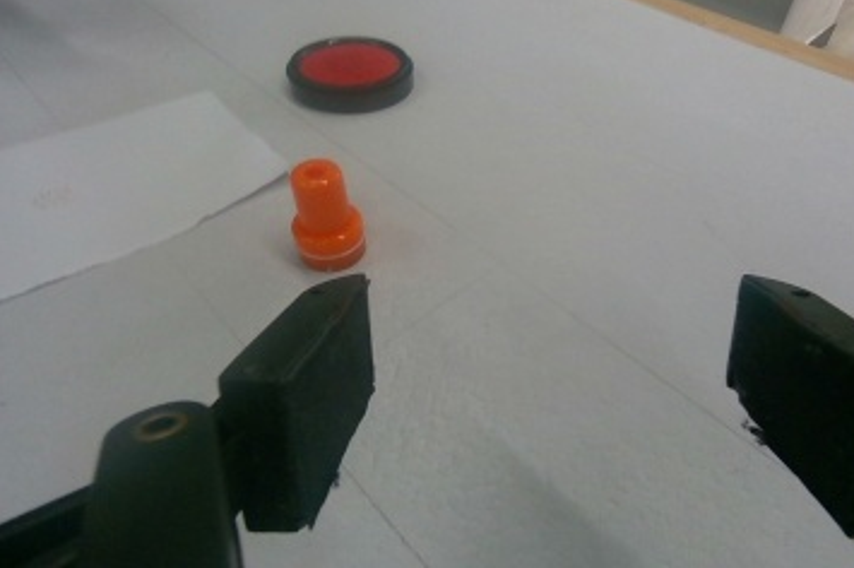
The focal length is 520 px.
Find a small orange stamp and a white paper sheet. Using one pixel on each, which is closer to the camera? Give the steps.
Small orange stamp: at (325, 215), depth ≈ 18.6 cm
White paper sheet: at (109, 181), depth ≈ 22.9 cm
Comparison: 18.6 < 22.9
Closer to the camera: small orange stamp
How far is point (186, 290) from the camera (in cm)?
19.0
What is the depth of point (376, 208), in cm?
22.9
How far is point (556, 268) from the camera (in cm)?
20.9
